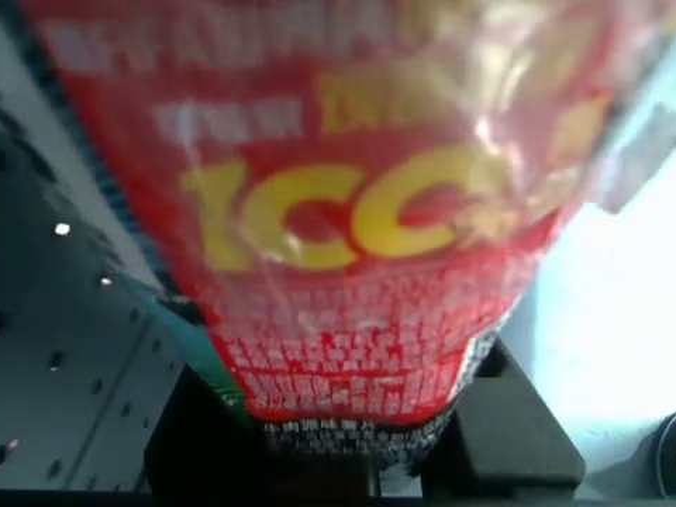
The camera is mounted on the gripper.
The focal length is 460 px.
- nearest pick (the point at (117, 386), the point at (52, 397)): the point at (52, 397)
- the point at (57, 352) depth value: 11 cm
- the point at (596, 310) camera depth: 24 cm
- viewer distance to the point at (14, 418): 10 cm
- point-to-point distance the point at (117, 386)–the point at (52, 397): 3 cm
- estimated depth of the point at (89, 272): 12 cm
